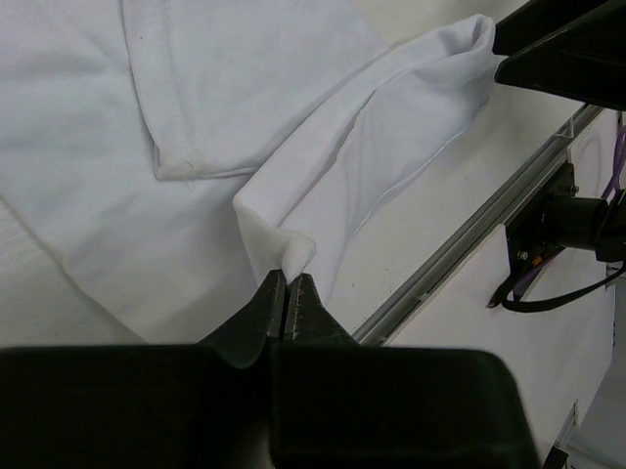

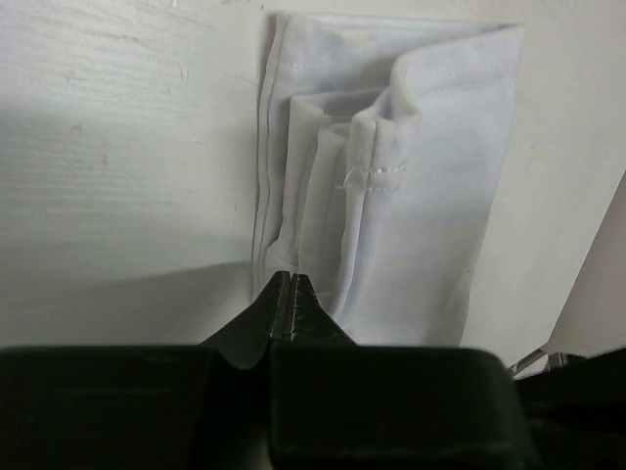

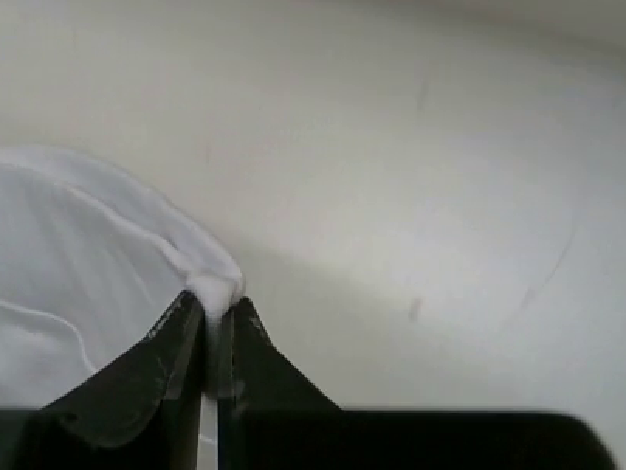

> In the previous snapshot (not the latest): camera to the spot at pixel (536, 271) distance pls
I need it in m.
about 0.460m
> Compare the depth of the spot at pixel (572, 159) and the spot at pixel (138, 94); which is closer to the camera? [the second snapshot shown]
the spot at pixel (138, 94)
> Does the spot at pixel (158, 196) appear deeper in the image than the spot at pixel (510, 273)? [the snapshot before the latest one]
no
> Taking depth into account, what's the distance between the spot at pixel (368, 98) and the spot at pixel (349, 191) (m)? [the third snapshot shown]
about 0.073m
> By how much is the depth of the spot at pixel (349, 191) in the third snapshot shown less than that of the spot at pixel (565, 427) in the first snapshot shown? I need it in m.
0.267m
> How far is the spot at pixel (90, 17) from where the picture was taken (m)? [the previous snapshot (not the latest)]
about 0.100m
